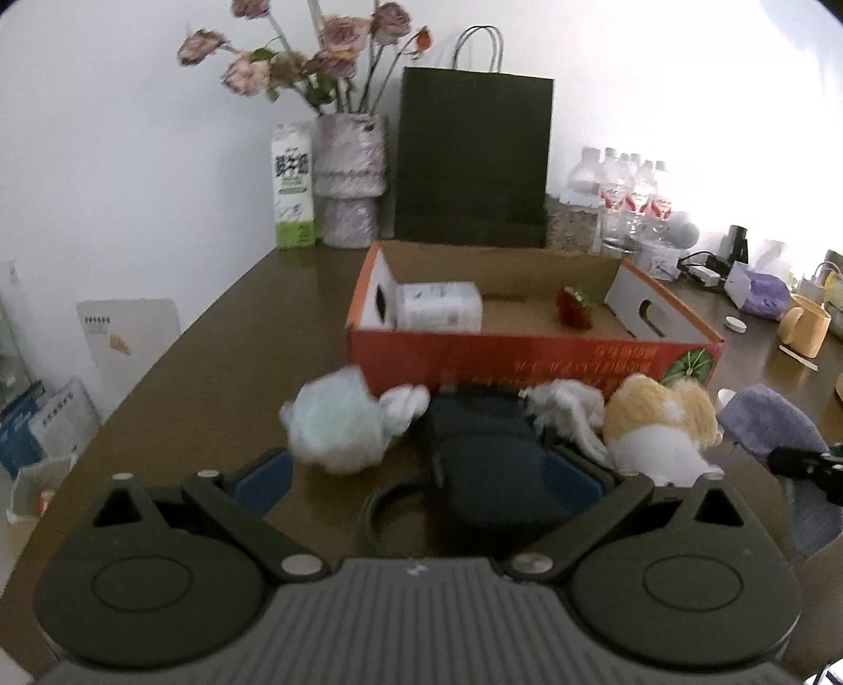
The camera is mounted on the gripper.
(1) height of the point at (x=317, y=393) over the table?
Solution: ~2 in.
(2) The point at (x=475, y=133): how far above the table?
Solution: ~8 in.
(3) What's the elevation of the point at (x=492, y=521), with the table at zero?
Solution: ~2 in.
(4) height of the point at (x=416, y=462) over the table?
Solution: ~0 in.
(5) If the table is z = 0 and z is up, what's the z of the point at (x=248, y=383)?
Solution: ~0 in.
